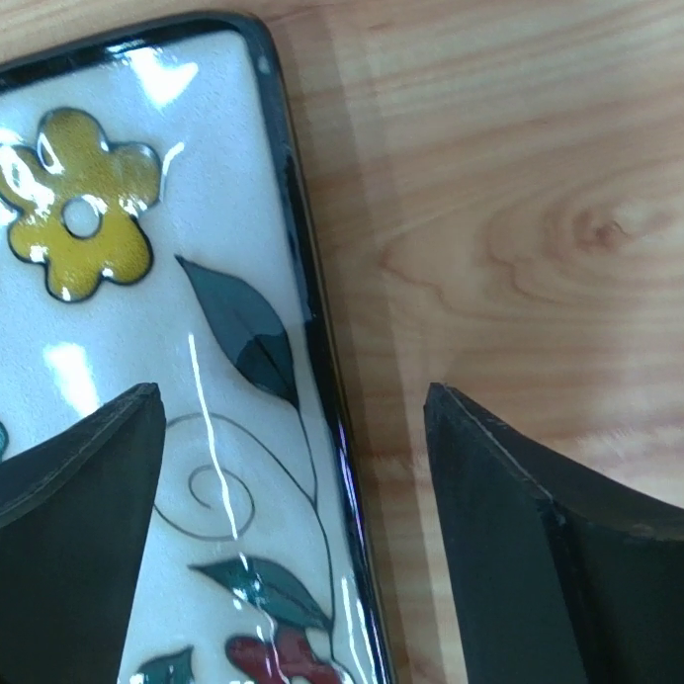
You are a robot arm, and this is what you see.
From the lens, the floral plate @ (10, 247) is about 16.9 cm away.
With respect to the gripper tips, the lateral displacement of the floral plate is 7.5 cm to the left.
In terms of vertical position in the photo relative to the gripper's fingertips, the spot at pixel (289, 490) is further down.
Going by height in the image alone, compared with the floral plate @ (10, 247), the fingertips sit lower.
